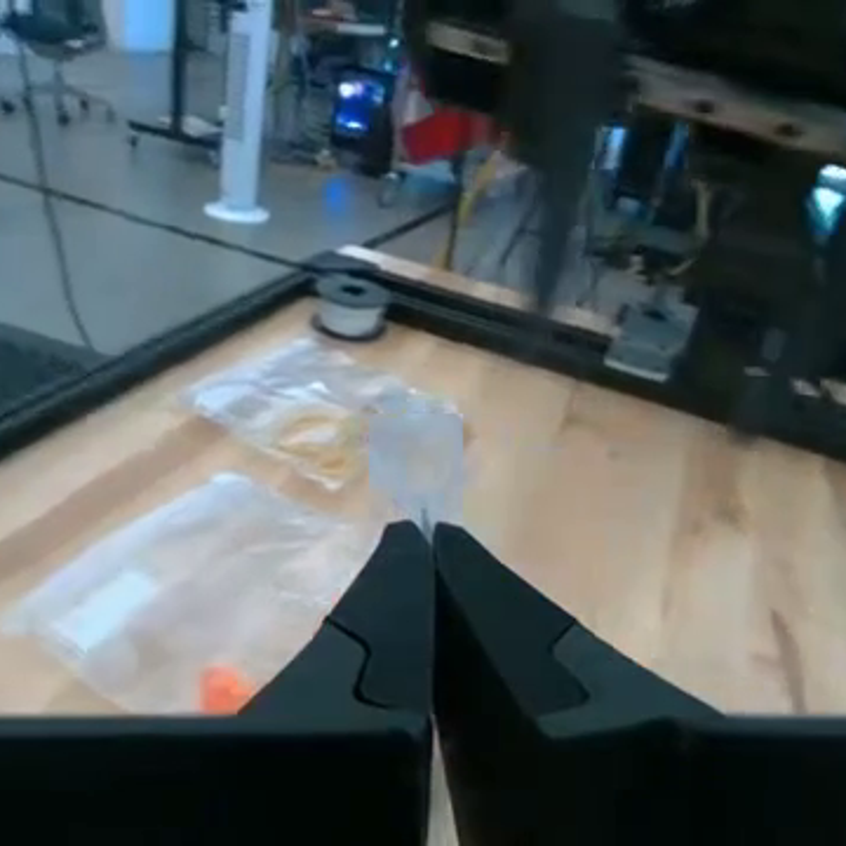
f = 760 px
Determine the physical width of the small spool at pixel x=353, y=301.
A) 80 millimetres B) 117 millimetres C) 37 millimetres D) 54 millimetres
D
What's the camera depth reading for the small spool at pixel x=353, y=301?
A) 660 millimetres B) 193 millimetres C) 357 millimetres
A
